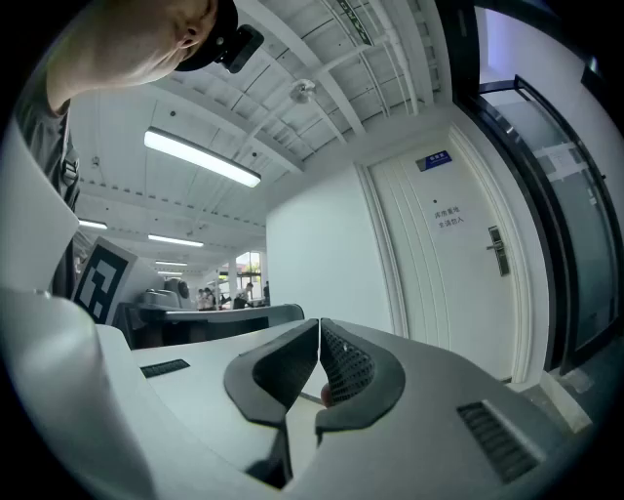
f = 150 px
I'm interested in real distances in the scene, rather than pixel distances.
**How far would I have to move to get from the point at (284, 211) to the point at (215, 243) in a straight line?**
2802mm

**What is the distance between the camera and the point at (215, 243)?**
3488mm

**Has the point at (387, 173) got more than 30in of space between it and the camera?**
yes

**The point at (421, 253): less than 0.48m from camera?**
no

